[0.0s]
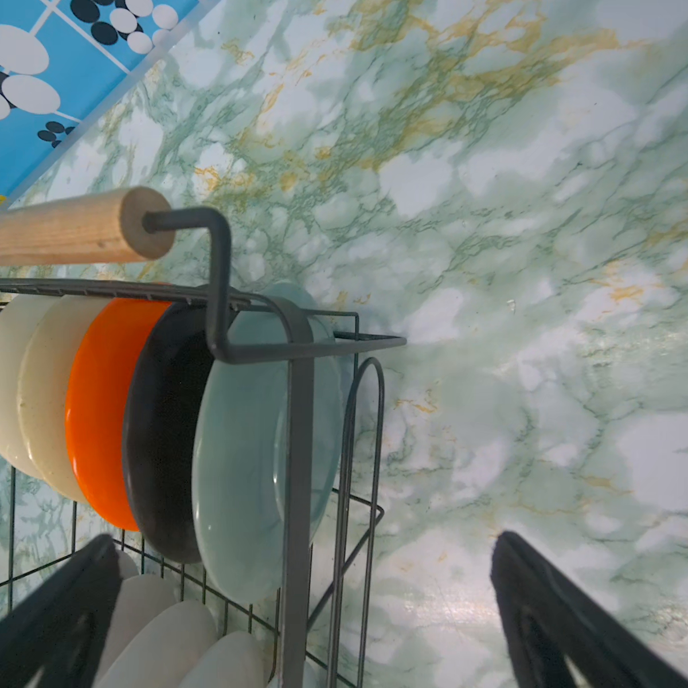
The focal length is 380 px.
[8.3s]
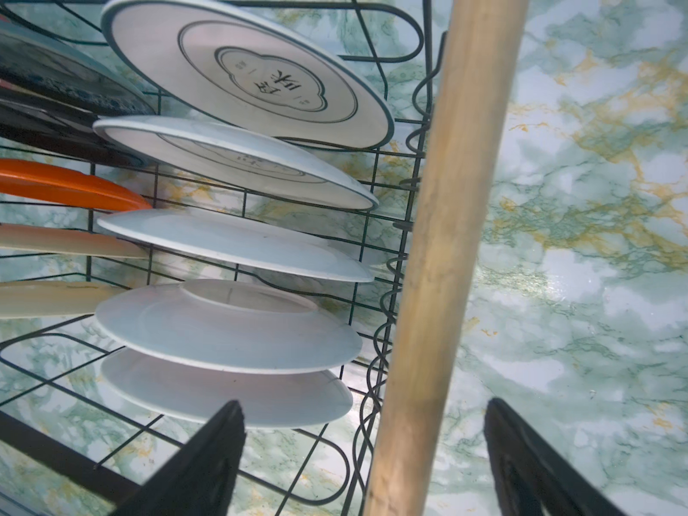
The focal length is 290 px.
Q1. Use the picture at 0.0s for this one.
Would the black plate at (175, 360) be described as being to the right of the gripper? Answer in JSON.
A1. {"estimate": false}

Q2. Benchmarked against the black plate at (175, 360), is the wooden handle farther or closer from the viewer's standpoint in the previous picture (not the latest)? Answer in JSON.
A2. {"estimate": "closer"}

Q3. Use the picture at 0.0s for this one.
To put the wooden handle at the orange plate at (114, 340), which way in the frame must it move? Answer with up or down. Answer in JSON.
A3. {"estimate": "down"}

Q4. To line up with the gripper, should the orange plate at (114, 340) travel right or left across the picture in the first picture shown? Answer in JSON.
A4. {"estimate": "right"}

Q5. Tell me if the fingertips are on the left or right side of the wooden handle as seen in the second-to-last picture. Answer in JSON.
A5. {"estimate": "right"}

